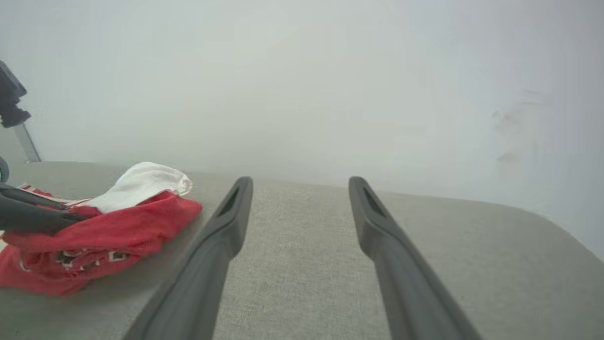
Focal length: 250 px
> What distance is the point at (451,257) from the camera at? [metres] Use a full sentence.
From where the picture was taken, the point at (451,257) is about 0.279 metres away.
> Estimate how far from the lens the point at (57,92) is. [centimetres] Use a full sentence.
The point at (57,92) lies at roughly 65.2 centimetres from the camera.
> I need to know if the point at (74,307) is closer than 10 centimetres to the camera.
No
